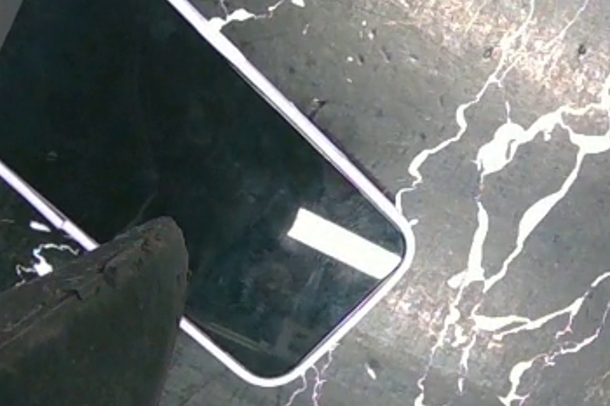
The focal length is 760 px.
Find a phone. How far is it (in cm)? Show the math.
Position in the image: (77, 74)
Edge pixels: (81, 243), (253, 68)
Apparent span = sqrt((253 - 81)^2 + (243 - 68)^2) = 245 px
Physical span ≈ 7.5 cm
Depth = focal length * physical span / apparent span = 760 * 7.5 / 245 = 23.3 cm
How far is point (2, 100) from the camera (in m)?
0.219
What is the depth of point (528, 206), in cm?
27.0
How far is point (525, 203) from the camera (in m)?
0.270
